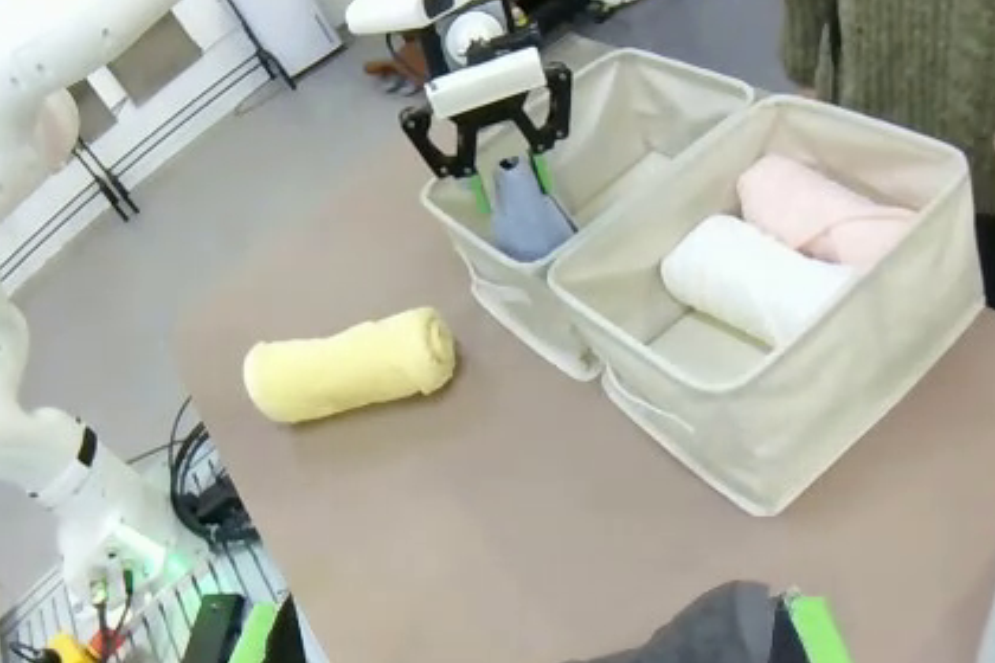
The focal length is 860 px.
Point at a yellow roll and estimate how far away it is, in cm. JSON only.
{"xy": [389, 358], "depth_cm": 80.7}
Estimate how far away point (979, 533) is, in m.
0.535
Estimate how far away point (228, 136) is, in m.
3.982
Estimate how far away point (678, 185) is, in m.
0.705
